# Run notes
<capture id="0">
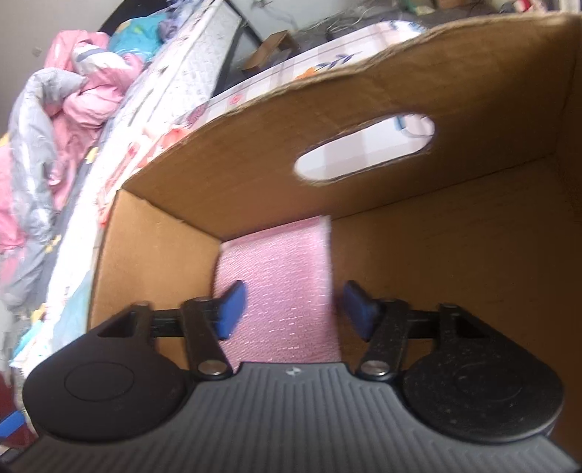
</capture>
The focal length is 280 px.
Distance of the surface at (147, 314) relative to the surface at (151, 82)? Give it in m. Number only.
0.782

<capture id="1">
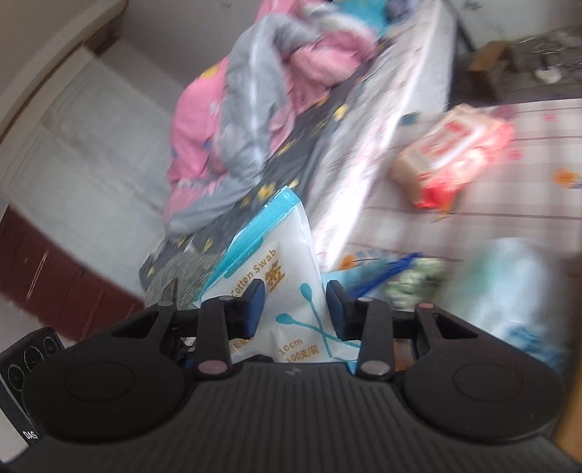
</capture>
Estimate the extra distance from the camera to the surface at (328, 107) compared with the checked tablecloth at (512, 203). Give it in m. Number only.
0.538

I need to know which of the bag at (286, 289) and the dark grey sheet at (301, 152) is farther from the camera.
dark grey sheet

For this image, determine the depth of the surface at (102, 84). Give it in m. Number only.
2.393

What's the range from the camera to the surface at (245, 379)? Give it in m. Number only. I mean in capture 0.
0.055

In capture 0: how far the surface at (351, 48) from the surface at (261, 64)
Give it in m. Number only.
0.995

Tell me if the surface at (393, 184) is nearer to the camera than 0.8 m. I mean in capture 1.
Yes

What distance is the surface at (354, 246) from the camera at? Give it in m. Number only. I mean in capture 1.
0.465

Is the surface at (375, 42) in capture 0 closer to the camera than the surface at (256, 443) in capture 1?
No

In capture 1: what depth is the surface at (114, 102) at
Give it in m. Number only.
2.552

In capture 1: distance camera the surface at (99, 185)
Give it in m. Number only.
2.603

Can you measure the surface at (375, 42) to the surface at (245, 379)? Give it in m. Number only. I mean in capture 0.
0.303

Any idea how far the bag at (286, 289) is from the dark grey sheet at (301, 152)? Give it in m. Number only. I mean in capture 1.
0.684

